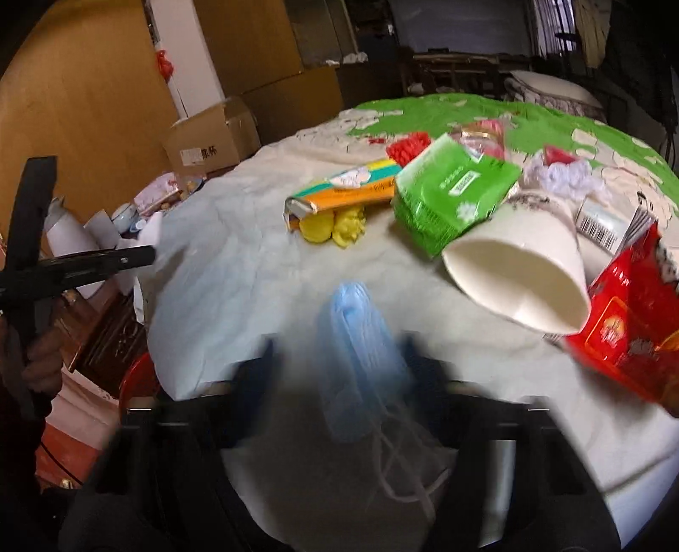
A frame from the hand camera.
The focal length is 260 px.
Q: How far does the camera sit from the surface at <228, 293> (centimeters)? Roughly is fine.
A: 19 centimeters
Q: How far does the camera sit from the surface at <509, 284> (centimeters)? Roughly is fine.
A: 12 centimeters
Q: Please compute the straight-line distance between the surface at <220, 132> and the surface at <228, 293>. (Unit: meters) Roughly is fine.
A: 0.88 meters
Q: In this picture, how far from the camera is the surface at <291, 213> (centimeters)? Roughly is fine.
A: 20 centimeters
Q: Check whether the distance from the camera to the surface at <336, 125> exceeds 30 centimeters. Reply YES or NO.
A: YES
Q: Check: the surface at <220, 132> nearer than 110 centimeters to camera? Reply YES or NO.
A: YES
